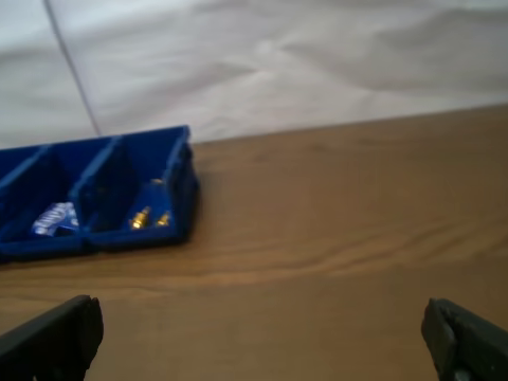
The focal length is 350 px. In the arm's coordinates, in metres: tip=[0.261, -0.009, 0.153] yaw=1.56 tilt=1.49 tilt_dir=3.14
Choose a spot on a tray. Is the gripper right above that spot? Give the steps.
Tray: pixel (88, 181)
Going straight down, the gripper lands: below the picture
Gap right in the picture ≈ -0.207 m
Gap up in the picture ≈ 0.245 m
Picture right, in the arm's axes = (cos(yaw), sin(yaw)) = (cos(1.56), sin(1.56)) = (0.011, 1.000)
Picture up, in the arm's axes = (-sin(yaw), cos(yaw)) = (-1.000, 0.011)
Move = gap right × picture right + gap up × picture up = -0.207 × (0.011, 1.000) + 0.245 × (-1.000, 0.011) = (-0.247, -0.204) m
New position = tip + move = (0.261, -0.009) + (-0.247, -0.204) = (0.014, -0.213) m
Length of the move = √((-0.247)² + (-0.204)²) = 0.320 m
Lined up (within 0.02 m)? 0.320 ≥ 0.02, so no
